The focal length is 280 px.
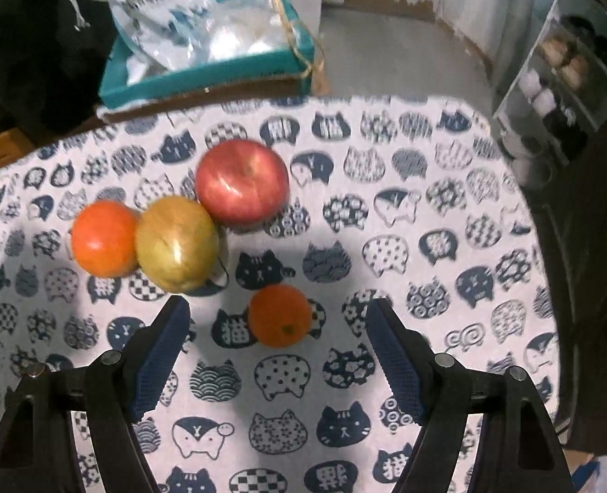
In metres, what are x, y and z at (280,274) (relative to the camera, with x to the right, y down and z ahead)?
(-0.018, 0.023, 0.230)

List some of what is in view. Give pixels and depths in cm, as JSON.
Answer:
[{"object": "cat-print tablecloth", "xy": [426, 208], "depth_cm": 25.0}, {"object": "yellow-green apple", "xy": [176, 243], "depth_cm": 16.8}, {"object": "small orange", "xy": [280, 316], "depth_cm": 18.4}, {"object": "red apple", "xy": [243, 180], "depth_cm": 19.0}, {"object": "large orange", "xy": [105, 238], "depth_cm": 17.6}]

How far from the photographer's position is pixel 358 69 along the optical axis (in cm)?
88.8

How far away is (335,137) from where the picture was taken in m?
0.259

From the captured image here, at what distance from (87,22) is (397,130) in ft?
1.695

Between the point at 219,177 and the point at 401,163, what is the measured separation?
0.178 metres

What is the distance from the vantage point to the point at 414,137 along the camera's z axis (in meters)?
0.268

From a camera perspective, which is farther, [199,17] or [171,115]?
[199,17]

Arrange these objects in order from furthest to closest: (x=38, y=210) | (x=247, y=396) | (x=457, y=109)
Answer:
(x=457, y=109)
(x=38, y=210)
(x=247, y=396)

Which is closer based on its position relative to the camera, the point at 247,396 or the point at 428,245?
the point at 247,396

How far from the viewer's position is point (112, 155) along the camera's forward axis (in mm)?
240

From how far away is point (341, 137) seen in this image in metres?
0.260

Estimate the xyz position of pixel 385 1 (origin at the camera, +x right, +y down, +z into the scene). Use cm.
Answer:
(49.1, -130.2, 105.9)

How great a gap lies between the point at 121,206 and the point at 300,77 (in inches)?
13.36

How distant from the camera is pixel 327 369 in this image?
7.99 inches

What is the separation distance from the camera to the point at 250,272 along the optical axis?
22.9 centimetres

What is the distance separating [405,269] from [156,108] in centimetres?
42.2

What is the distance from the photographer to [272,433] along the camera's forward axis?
0.579ft
